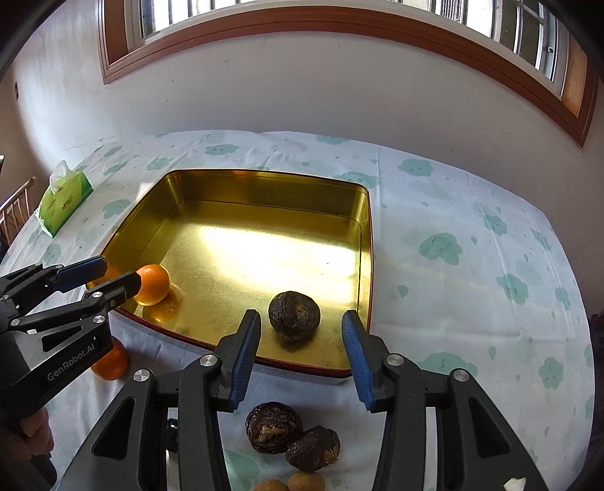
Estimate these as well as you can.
In camera coordinates, the point at (110, 301) has a depth of 10.9cm.
Of the point at (148, 145) and the point at (420, 274), the shallower in depth is the point at (420, 274).
The direct distance between the point at (110, 301) and the point at (148, 145) works out to 47.8cm.
The real-world distance between the point at (436, 361) and the point at (355, 62) is approximately 53.1cm.
Between the point at (355, 62) and the point at (436, 361), the object deeper in the scene is the point at (355, 62).
The distance from the camera to the point at (236, 73) is 42.2cm.
The estimated depth of the point at (367, 443) from the camera is 12.1cm.
